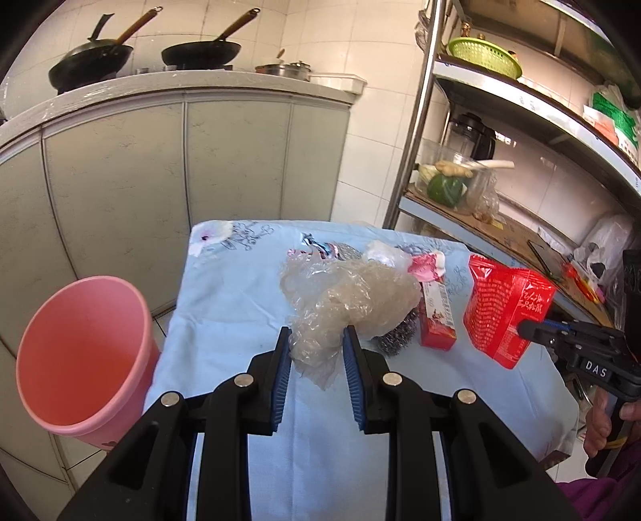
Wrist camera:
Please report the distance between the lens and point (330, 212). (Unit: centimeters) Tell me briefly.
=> 129 centimeters.
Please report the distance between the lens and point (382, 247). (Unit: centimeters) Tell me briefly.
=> 27 centimeters.
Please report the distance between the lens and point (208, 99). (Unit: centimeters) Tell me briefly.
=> 50 centimeters.
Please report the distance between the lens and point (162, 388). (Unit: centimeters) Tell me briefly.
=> 17 centimeters.
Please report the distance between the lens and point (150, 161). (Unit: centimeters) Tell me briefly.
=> 48 centimeters.
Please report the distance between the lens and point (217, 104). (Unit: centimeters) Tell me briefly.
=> 53 centimeters.
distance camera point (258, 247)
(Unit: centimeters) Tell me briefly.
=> 36 centimeters from the camera.
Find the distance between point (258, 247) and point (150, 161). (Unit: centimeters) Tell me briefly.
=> Roughly 43 centimeters in a straight line.
